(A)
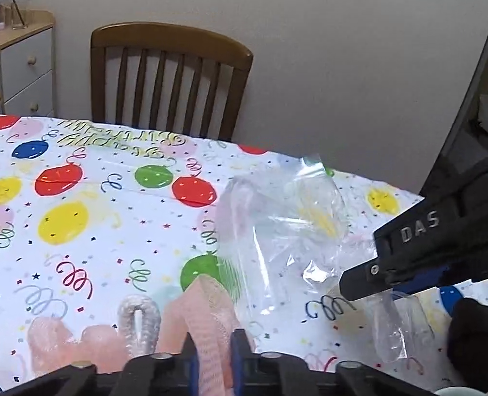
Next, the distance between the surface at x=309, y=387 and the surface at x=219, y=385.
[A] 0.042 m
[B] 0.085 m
A
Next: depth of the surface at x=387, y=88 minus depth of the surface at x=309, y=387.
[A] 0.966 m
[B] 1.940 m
A
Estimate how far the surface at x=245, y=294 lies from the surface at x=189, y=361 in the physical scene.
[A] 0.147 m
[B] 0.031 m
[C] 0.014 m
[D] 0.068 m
A
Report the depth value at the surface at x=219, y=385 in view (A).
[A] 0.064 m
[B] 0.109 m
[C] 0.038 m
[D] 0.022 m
B
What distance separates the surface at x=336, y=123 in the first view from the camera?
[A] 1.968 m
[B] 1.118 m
B
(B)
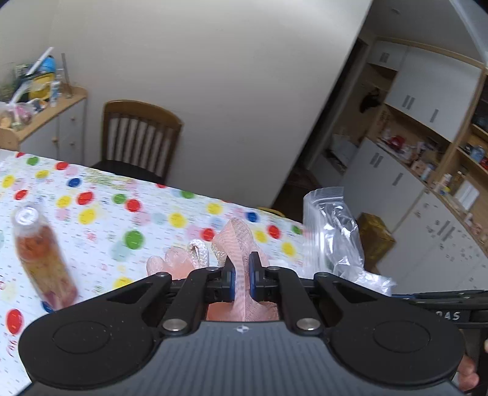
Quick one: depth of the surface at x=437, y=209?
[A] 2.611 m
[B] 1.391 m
B
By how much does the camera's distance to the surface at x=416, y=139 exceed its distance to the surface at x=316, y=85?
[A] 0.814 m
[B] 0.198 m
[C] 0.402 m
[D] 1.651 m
A
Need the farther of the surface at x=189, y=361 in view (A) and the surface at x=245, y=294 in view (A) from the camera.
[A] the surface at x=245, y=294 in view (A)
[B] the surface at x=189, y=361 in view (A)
A
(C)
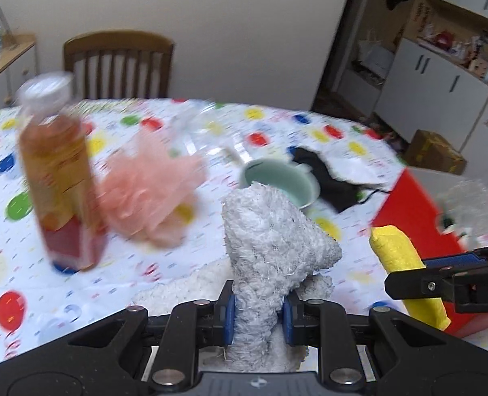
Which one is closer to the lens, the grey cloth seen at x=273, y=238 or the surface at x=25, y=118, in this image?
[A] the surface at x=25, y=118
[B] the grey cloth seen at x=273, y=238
B
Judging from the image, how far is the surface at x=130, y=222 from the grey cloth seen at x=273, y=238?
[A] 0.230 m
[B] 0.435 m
A
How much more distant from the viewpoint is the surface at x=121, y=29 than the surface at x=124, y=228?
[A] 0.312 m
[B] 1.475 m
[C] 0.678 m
C
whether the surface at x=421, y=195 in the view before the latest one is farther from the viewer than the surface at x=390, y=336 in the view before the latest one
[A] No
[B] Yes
B
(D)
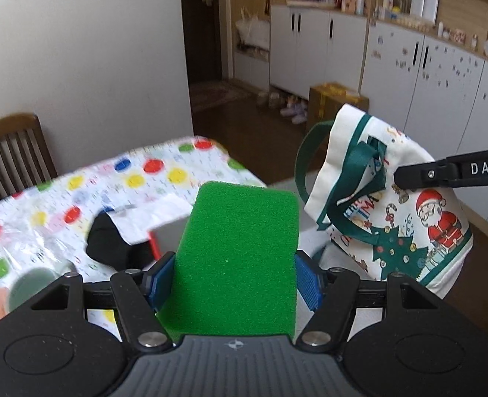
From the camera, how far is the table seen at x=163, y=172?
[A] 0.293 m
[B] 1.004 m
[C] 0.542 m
C
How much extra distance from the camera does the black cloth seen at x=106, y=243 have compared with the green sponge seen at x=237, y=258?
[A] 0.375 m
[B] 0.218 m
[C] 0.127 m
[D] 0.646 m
B
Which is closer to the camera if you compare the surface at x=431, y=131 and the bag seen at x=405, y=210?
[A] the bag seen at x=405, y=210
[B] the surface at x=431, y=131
A
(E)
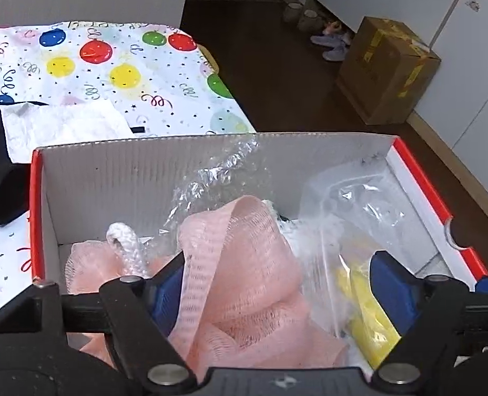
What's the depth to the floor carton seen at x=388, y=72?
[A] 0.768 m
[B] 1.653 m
B
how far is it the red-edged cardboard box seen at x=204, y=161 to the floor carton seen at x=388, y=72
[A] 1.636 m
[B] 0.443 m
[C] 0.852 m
A
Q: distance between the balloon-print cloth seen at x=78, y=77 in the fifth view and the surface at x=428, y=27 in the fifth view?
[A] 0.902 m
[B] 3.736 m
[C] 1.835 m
C
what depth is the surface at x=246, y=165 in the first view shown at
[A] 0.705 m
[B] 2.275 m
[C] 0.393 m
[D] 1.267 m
C
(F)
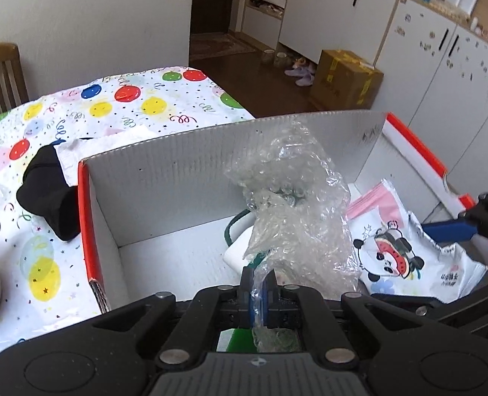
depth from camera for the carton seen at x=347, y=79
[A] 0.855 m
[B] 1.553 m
B
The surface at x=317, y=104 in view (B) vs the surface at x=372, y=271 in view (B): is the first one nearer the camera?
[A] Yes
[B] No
A
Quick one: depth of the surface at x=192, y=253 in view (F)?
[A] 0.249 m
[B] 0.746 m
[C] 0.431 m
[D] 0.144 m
A
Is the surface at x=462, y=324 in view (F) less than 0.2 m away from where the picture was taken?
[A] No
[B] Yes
B
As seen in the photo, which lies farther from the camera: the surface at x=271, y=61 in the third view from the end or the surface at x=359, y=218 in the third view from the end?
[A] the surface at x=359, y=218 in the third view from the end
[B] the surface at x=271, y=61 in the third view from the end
B
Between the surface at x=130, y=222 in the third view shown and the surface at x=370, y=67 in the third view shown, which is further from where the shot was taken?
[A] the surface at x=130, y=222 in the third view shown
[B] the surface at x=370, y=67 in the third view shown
B
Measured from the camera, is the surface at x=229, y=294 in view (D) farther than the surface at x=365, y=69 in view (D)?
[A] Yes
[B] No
B
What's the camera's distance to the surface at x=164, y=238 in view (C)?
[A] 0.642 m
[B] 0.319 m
B
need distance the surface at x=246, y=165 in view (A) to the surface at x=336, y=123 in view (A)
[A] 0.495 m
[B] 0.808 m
B
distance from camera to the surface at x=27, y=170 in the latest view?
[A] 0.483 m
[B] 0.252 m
B
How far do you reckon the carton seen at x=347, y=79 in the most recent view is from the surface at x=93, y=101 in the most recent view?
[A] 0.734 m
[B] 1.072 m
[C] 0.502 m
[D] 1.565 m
D
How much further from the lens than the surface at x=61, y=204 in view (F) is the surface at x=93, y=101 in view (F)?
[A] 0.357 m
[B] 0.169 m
B
